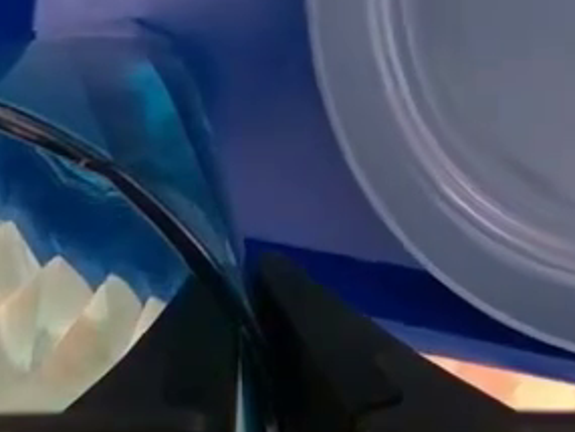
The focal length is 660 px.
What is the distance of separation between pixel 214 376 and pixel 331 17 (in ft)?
0.550

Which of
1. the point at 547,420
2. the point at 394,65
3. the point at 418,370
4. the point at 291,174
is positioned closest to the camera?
the point at 547,420

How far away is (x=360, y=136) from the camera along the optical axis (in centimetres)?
21.4

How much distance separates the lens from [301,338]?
0.077m

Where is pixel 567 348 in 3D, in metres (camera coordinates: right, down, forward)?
(0.092, 0.043, 0.238)

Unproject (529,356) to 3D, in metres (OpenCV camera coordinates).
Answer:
(0.081, 0.047, 0.241)

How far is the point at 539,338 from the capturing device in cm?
23.6

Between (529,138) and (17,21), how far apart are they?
179 millimetres

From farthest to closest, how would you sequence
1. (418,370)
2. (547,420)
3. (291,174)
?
(291,174)
(418,370)
(547,420)

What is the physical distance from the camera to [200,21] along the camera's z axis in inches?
8.54

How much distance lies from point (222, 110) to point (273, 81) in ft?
0.066

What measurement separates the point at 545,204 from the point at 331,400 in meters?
0.192

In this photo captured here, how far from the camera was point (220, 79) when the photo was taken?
0.737 ft

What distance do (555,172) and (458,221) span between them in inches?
1.65

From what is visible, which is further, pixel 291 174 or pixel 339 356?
pixel 291 174

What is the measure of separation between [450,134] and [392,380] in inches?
6.51

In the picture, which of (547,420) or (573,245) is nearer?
(547,420)

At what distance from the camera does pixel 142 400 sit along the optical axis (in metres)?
0.060

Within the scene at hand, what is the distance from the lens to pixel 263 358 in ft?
0.294

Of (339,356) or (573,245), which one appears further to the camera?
(573,245)

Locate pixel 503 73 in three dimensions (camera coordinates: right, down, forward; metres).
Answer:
(0.070, -0.047, 0.226)

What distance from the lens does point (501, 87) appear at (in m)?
0.227

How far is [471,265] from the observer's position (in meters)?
0.227
